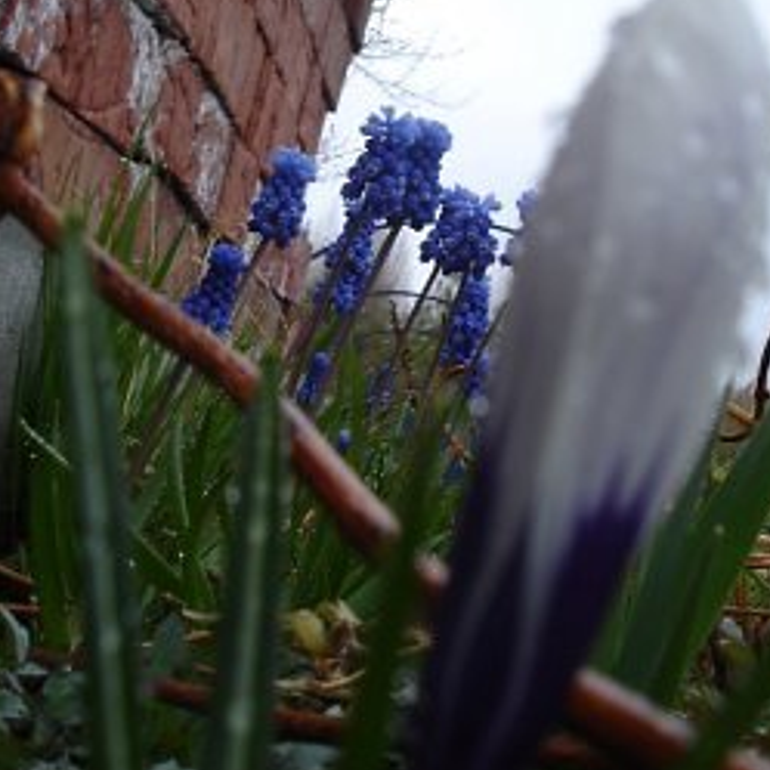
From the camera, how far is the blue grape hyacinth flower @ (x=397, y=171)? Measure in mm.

787

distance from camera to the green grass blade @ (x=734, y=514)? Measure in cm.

52.4

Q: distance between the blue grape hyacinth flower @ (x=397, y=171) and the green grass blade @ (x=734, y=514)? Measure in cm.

28.8

